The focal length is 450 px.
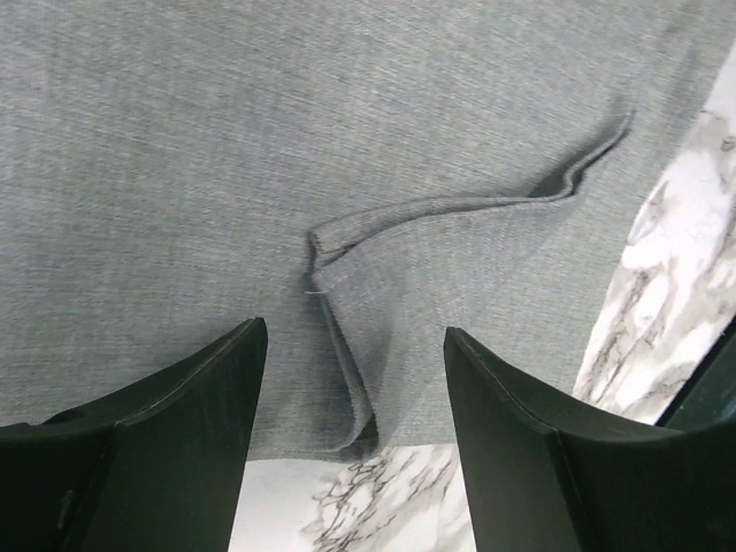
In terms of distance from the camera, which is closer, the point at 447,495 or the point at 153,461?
the point at 153,461

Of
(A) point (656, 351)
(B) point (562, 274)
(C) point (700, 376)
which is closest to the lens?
(B) point (562, 274)

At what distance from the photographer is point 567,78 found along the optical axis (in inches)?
7.61

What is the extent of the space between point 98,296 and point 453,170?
0.14m

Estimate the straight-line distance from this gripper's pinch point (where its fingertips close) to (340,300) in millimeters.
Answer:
28

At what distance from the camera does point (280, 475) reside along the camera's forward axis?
0.19m

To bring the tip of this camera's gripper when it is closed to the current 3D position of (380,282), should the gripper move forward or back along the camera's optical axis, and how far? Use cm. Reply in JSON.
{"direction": "forward", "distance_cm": 3.2}

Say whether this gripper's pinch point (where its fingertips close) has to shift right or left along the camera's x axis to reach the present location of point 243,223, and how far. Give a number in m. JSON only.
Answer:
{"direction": "left", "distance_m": 0.038}

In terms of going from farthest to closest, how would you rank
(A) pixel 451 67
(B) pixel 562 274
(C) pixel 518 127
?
(B) pixel 562 274 > (C) pixel 518 127 > (A) pixel 451 67

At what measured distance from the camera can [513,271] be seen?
211mm

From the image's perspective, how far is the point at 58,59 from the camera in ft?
0.40

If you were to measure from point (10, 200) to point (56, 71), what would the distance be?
3.8 centimetres

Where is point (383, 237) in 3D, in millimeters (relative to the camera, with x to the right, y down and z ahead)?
(5, -17, 176)

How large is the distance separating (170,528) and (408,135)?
14.3 centimetres

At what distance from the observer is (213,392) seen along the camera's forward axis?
10.2 centimetres

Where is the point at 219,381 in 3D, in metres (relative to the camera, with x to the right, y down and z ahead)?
(-0.036, 0.024, 0.106)

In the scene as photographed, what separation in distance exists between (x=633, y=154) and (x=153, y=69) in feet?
0.71

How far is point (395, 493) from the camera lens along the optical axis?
0.747 ft

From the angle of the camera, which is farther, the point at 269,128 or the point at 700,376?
the point at 700,376

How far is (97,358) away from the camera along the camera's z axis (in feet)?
0.48

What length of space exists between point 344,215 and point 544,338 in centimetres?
13.4

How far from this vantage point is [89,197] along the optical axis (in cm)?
13.3

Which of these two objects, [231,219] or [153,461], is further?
[231,219]

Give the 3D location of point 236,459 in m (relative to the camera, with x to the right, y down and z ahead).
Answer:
(-0.036, 0.047, 0.119)

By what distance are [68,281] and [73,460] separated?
10.2 cm

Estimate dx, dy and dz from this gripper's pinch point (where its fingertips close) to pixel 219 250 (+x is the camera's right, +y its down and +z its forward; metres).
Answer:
(-0.046, -0.029, 0.005)

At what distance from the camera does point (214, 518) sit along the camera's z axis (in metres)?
0.10
